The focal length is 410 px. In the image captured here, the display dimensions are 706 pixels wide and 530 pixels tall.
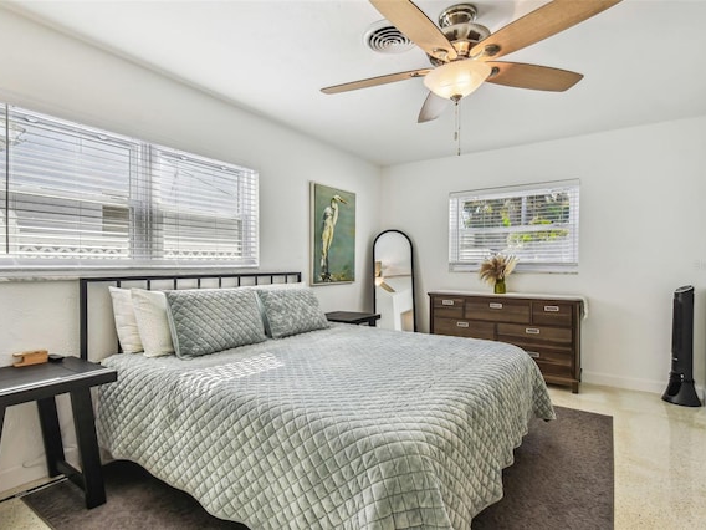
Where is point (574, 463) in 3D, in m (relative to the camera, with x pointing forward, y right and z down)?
(2.38, 1.27, 1.14)

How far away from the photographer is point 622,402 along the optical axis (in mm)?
3464

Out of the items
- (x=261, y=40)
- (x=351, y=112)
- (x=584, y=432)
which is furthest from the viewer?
(x=351, y=112)

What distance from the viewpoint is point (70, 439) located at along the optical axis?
7.32 feet

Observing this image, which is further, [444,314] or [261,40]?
[444,314]

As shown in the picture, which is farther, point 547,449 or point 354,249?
point 354,249

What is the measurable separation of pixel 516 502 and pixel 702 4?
252 cm

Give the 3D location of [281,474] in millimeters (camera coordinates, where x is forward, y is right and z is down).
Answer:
(1425, -251, 734)

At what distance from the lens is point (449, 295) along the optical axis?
14.0ft

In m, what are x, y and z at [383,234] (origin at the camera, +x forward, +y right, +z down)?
(5.09, 0.37, -0.38)

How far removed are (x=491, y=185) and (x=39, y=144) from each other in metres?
4.00

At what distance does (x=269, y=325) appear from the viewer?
9.43 ft

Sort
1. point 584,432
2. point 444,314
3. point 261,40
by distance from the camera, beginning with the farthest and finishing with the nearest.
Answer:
point 444,314, point 584,432, point 261,40

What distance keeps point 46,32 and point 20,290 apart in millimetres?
1373

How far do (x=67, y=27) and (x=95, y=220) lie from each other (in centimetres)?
103

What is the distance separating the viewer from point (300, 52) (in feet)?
7.83

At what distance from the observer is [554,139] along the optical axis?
13.6 feet

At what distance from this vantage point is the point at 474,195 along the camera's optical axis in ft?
15.2

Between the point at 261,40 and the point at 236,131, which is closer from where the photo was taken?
the point at 261,40

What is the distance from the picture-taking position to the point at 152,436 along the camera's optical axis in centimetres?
190

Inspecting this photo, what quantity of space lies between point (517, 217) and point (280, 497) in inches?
151

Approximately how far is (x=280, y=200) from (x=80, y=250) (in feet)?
5.63

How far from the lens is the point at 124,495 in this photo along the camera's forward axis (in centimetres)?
200
